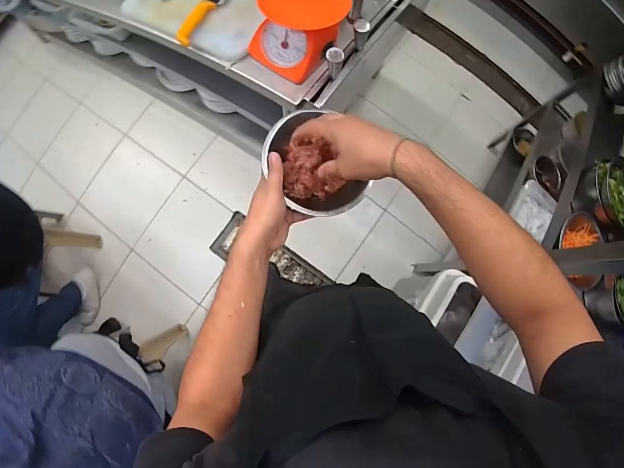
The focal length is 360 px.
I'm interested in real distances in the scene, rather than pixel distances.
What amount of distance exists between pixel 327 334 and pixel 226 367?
159mm

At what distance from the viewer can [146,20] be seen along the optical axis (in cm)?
66.0

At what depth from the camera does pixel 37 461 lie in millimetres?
365

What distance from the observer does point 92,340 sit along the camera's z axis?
2.573 feet

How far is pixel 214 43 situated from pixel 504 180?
1162mm

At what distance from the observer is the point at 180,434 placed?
312 mm

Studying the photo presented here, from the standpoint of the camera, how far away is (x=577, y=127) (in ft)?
3.23

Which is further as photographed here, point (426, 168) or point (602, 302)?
point (602, 302)

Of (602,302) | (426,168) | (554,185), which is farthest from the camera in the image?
(554,185)

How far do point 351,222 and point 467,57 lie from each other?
119.3cm

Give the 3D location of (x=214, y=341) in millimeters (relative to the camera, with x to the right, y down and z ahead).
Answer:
(-123, 135, 423)

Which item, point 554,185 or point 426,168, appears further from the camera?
point 554,185

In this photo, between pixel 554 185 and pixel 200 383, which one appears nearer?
pixel 200 383

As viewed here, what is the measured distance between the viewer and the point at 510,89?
5.554ft

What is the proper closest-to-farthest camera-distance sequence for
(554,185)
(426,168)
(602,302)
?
1. (426,168)
2. (602,302)
3. (554,185)

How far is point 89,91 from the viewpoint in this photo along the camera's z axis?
1486 mm

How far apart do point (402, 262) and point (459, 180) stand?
1.19 metres

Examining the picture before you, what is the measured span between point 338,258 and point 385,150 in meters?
1.11

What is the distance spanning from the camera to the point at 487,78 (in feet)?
5.50

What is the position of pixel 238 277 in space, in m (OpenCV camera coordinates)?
(-0.096, 0.057, 0.459)

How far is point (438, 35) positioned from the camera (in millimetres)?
1657

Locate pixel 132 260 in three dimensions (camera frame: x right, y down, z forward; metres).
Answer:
(-0.784, 0.104, 1.409)

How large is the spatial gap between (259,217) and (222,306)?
129 mm
